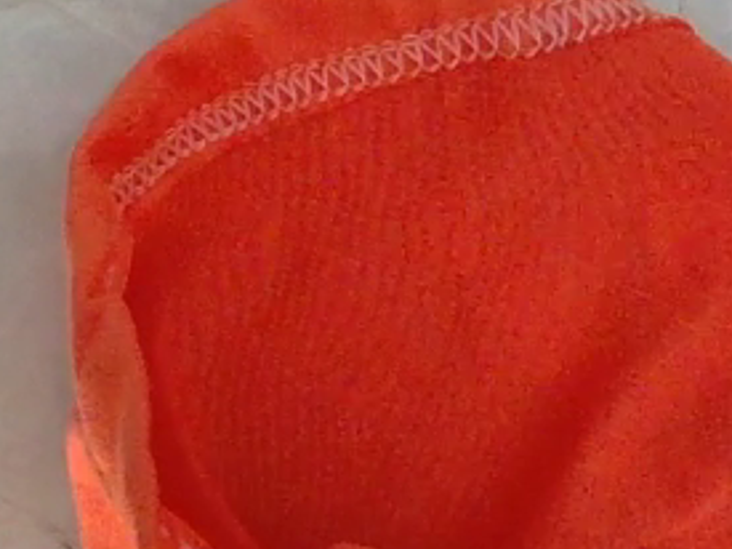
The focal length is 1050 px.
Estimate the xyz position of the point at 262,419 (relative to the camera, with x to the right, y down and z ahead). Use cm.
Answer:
(-1.5, 2.1, 15.4)

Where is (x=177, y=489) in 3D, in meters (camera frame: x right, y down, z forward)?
(-0.027, 0.030, 0.144)

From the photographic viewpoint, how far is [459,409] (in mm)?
163

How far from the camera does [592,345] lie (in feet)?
0.56

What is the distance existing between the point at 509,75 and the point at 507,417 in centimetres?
5.1

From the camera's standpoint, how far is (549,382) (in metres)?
0.17

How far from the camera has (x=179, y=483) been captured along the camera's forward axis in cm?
14.5

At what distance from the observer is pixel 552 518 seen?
0.17m

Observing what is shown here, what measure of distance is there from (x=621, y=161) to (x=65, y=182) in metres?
0.08

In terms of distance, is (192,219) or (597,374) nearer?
(192,219)

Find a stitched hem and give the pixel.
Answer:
(381,67)

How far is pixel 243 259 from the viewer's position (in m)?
0.15

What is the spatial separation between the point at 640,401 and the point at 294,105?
0.07 m

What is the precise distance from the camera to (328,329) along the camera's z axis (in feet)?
0.51

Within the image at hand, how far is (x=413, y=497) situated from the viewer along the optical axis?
0.529 ft

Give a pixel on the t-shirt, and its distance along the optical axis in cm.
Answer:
(477, 446), 16.4 cm
